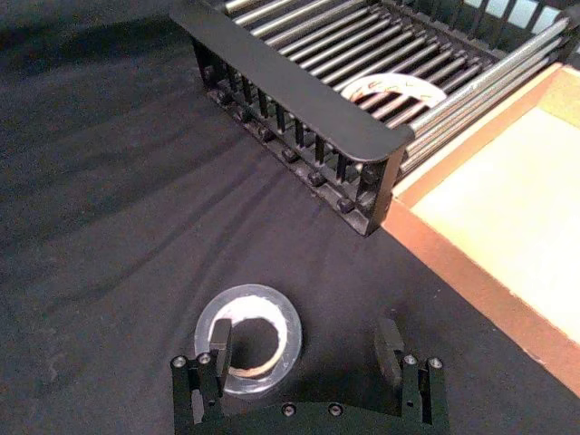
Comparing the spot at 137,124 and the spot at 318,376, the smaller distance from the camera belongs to the spot at 318,376.
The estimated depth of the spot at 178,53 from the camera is thirty-nine centimetres.
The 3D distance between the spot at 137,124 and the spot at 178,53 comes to eleven centimetres.
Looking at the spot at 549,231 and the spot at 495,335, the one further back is the spot at 549,231.
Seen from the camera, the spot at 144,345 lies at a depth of twenty-two centimetres.
